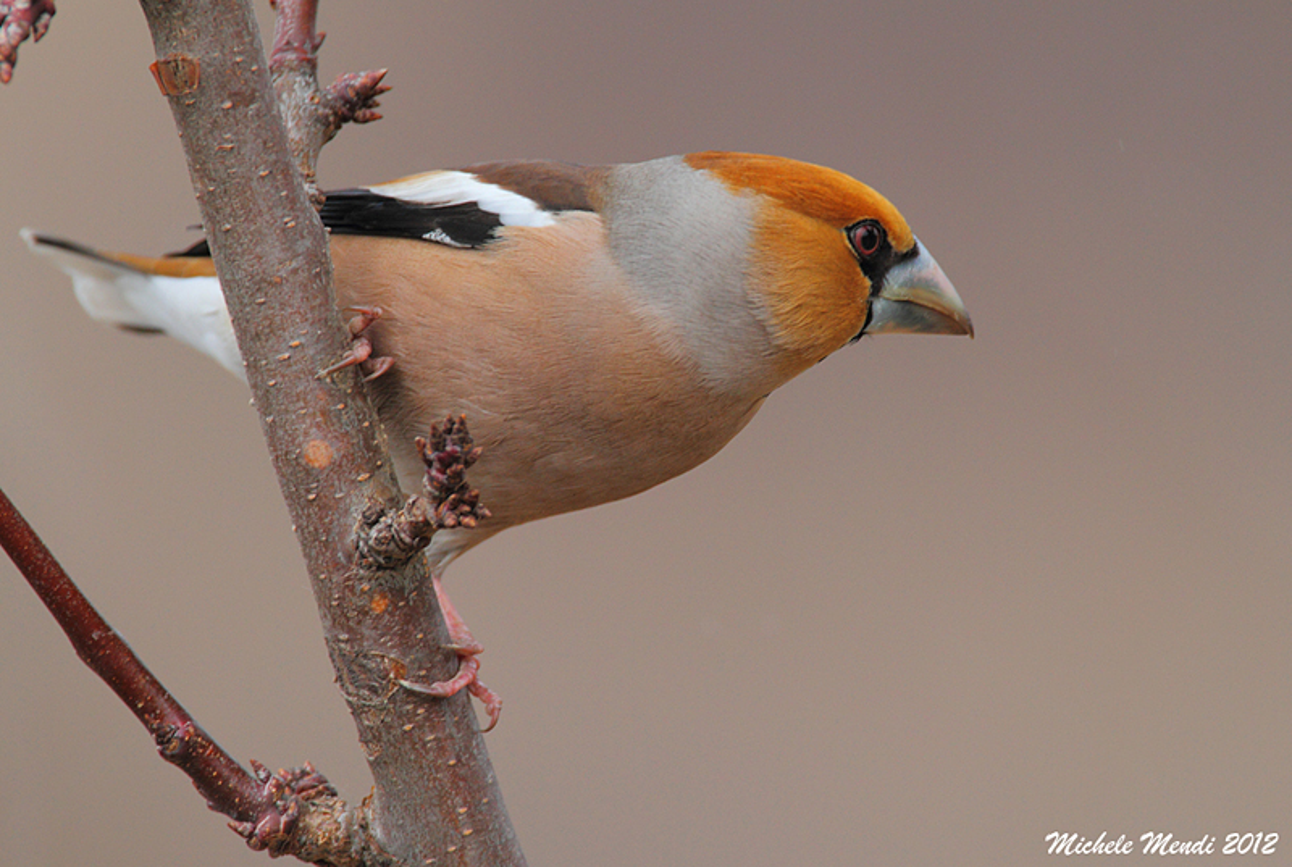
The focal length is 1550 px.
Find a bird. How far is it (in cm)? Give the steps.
Pixel: (577, 312)
Edge pixels: (99, 318), (952, 286)
Apparent size = √((952 − 99)² + (318 − 286)²) = 854 px
Actual size ≈ 14.7 cm
Distance from the camera = focal length × actual size / apparent size = 1550 × 14.7 / 854 = 26.7 cm
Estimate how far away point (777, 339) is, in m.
0.267
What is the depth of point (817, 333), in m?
0.269
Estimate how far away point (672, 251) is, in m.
0.269
